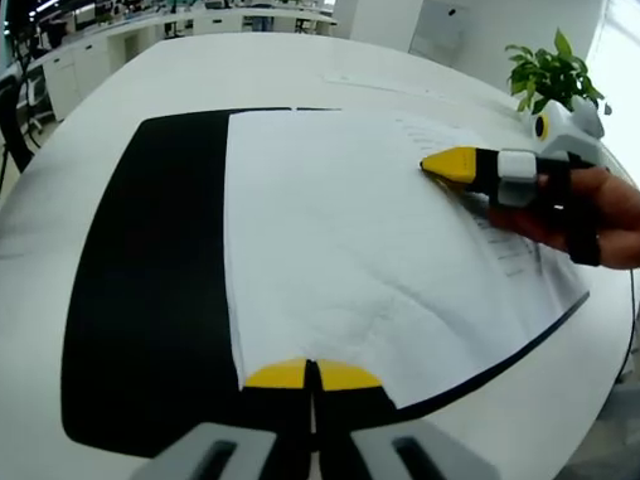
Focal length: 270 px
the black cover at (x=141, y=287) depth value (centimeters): 12.8
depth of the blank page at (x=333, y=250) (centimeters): 16.5
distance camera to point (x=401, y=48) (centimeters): 233.3
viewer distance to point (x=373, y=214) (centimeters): 19.0
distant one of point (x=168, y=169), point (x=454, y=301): point (x=168, y=169)
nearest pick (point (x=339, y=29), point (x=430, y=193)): point (x=430, y=193)
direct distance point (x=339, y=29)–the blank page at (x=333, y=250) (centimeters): 306.4
